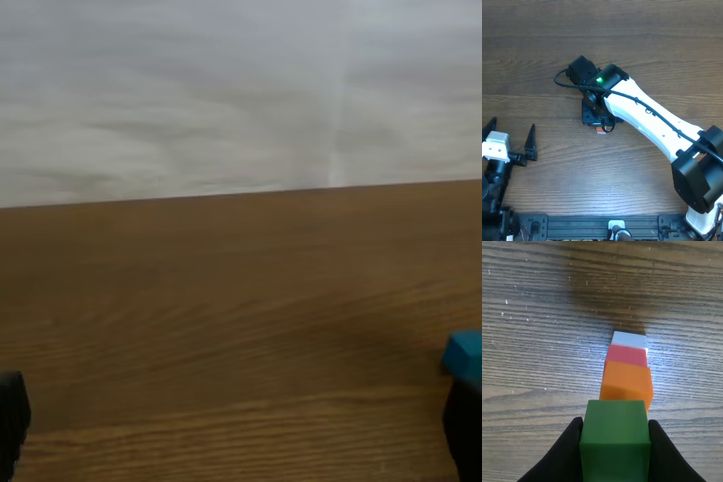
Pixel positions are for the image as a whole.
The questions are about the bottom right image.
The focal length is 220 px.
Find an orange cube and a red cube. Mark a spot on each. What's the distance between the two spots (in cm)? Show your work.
Orange cube: pixel (627, 383), depth ≈ 11.4 cm
Red cube: pixel (627, 357), depth ≈ 13.4 cm
Offset in the image plane ≈ 1.4 cm
Depth offset = 13.4 − 11.4 = 2.0 cm
Straight-line distance = √(offset in the image plane² + depth offset²) = √(1.4² + 2.0²) = 2.4 cm
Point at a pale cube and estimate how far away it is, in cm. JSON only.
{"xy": [630, 340], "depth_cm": 16.1}
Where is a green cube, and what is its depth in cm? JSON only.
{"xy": [614, 435], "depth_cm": 8.1}
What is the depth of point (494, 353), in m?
0.19
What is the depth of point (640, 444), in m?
0.08
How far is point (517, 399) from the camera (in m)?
0.21
